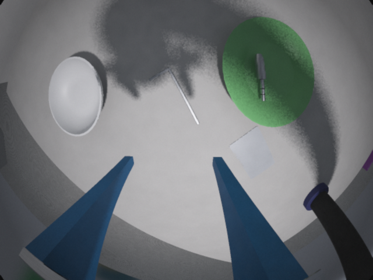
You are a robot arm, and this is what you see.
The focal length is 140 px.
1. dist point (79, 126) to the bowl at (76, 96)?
Approximately 5.0 cm.
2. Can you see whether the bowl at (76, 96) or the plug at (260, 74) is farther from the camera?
The bowl.
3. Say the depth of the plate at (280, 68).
Approximately 15.6 cm.
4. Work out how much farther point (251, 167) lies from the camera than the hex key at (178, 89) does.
Approximately 4.9 cm.
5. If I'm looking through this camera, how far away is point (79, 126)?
Approximately 17.9 cm.
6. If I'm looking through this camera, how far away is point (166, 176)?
Approximately 23.2 cm.
